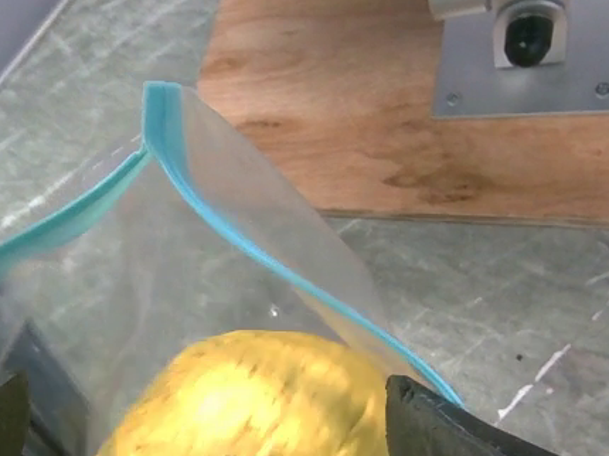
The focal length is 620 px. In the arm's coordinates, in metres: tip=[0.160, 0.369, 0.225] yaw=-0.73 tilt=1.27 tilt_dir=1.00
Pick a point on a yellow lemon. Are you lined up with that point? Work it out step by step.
Yellow lemon: pixel (252, 455)
Where the gripper would land if it went straight down: (255, 410)
Gap right in the picture ≈ -0.001 m
Gap up in the picture ≈ -0.013 m
Picture right, in the arm's axes = (cos(yaw), sin(yaw)) = (cos(-0.73), sin(-0.73)) = (0.745, -0.667)
Picture up, in the arm's axes = (-sin(yaw), cos(yaw)) = (0.667, 0.745)
Move = gap right × picture right + gap up × picture up = -0.001 × (0.745, -0.667) + (-0.013) × (0.667, 0.745) = (-0.009, -0.009) m
Goal = tip + move = (0.160, 0.369) + (-0.009, -0.009) = (0.151, 0.360) m
Length of the move = √((-0.009)² + (-0.009)²) = 0.013 m
Lined up (within 0.02 m)? 0.013 < 0.02, so yes
